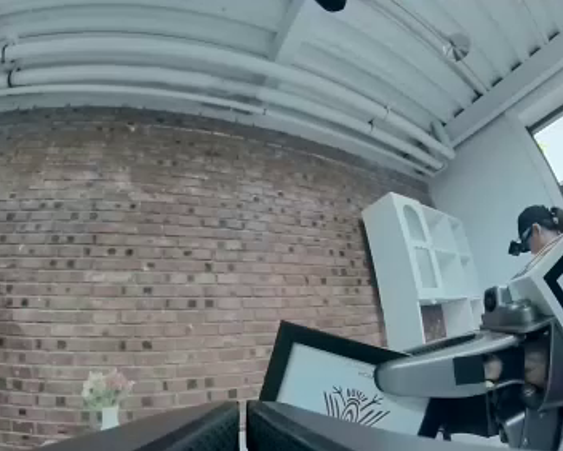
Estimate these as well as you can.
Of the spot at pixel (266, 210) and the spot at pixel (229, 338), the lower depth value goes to the spot at pixel (229, 338).
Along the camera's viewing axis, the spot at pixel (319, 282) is 5 feet out.
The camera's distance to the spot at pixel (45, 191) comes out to 3 feet.
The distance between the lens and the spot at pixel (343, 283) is 5 feet.
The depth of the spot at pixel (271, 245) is 4 feet.
